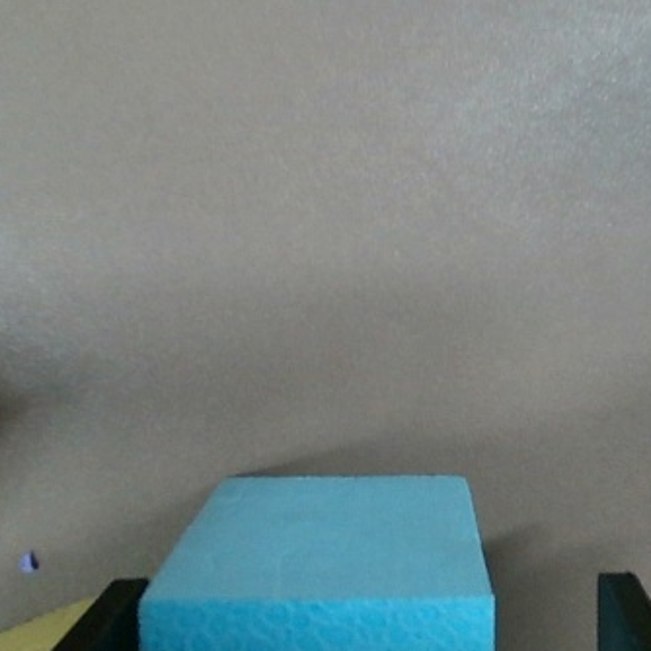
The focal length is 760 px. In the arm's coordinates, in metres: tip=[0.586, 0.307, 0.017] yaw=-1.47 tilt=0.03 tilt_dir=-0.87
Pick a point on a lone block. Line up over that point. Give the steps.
Lone block: at (320, 616)
Spot straight below the gripper: (377, 582)
Gap right in the picture ≈ -0.008 m
Gap up in the picture ≈ 0.014 m, after correcting for the viewing angle (in raw pixels, the point is below the landing spot)
Picture right, in the arm's axes = (cos(yaw), sin(yaw)) = (cos(-1.47), sin(-1.47)) = (0.101, -0.995)
Picture up, in the arm's axes = (-sin(yaw), cos(yaw)) = (0.995, 0.101)
Move = gap right × picture right + gap up × picture up = -0.008 × (0.101, -0.995) + 0.014 × (0.995, 0.101) = (0.013, 0.009) m
New position = tip + move = (0.586, 0.307) + (0.013, 0.009) = (0.599, 0.316) m
Length of the move = √(0.013² + 0.009²) = 0.016 m
Lined up before the move (within 0.02 m)? 0.016 < 0.02, so yes
